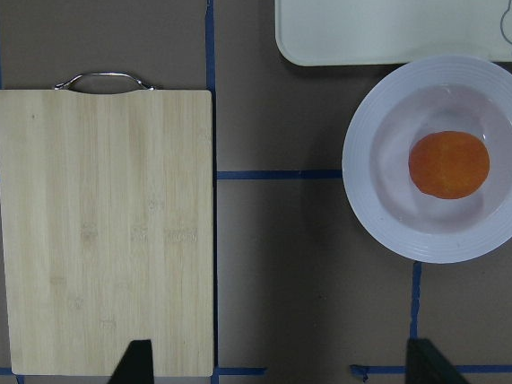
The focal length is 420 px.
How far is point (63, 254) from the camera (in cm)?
47.9
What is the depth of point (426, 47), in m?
0.460
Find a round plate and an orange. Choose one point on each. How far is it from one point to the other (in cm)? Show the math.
Round plate: pixel (463, 93), depth: about 44.6 cm
Orange: pixel (449, 162), depth: about 40.4 cm
Offset across the image: about 8.6 cm
Depth offset = 44.6 - 40.4 = 4.2 cm
Straight-line distance = sqrt(offset across the image^2 + depth offset^2) = sqrt(8.6^2 + 4.2^2) = 9.6 cm
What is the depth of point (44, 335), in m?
0.493
